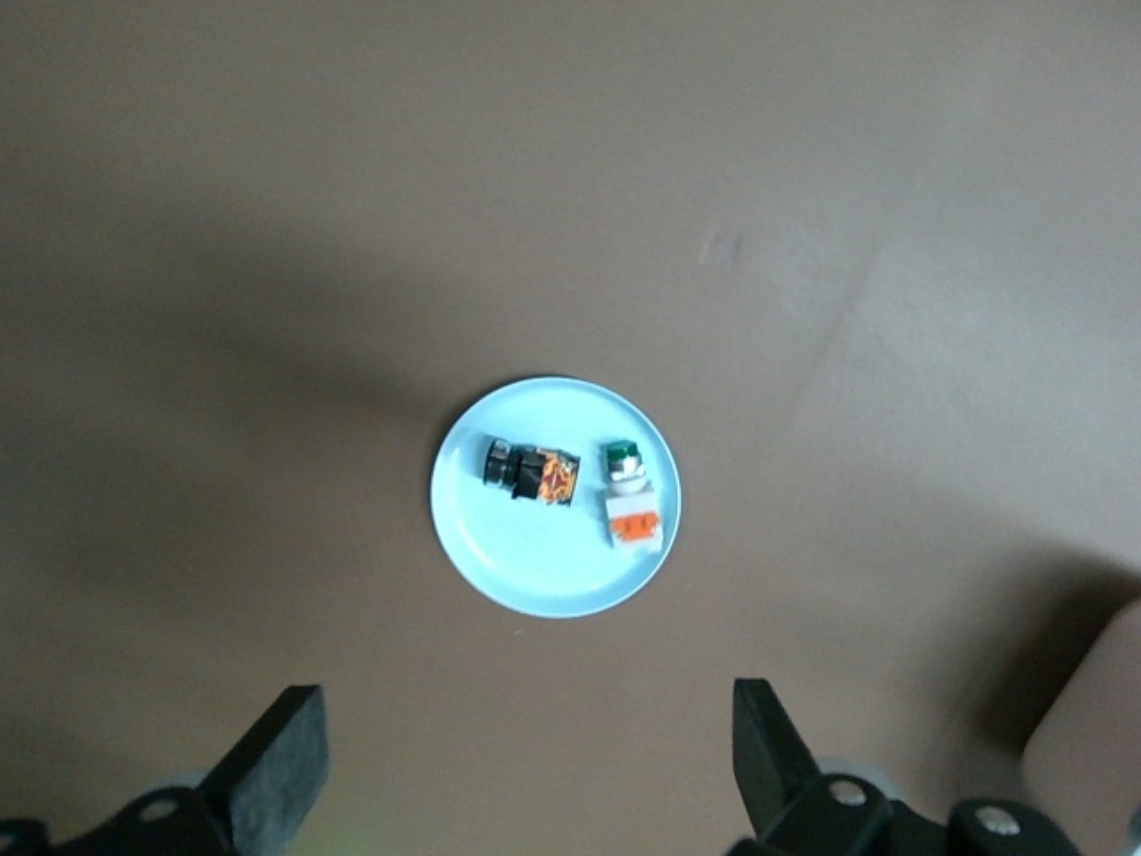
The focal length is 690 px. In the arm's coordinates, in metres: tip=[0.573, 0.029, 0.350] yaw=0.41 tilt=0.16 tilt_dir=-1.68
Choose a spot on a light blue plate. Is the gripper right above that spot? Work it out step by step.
Light blue plate: pixel (537, 569)
Going straight down, the gripper lands at: (599, 413)
Gap right in the picture ≈ -0.050 m
Gap up in the picture ≈ -0.122 m
Picture right, in the arm's axes = (cos(yaw), sin(yaw)) = (cos(0.41), sin(0.41)) = (0.917, 0.399)
Picture up, in the arm's axes = (-sin(yaw), cos(yaw)) = (-0.399, 0.917)
Move = gap right × picture right + gap up × picture up = -0.050 × (0.917, 0.399) + (-0.122) × (-0.399, 0.917) = (0.003, -0.132) m
New position = tip + move = (0.573, 0.029) + (0.003, -0.132) = (0.576, -0.103) m
Distance to move = √(0.003² + (-0.132)²) = 0.132 m
Lined up (within 0.02 m)? 0.132 ≥ 0.02, so no
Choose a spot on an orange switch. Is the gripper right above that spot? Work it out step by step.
Orange switch: pixel (530, 471)
Going straight down, the gripper lands at: (599, 413)
Gap right in the picture ≈ -0.048 m
Gap up in the picture ≈ -0.036 m
Picture right, in the arm's axes = (cos(yaw), sin(yaw)) = (cos(0.41), sin(0.41)) = (0.917, 0.399)
Picture up, in the arm's axes = (-sin(yaw), cos(yaw)) = (-0.399, 0.917)
Move = gap right × picture right + gap up × picture up = -0.048 × (0.917, 0.399) + (-0.036) × (-0.399, 0.917) = (-0.030, -0.052) m
New position = tip + move = (0.573, 0.029) + (-0.030, -0.052) = (0.543, -0.023) m
Distance to move = √((-0.030)² + (-0.052)²) = 0.060 m
Lined up (within 0.02 m)? 0.060 ≥ 0.02, so no
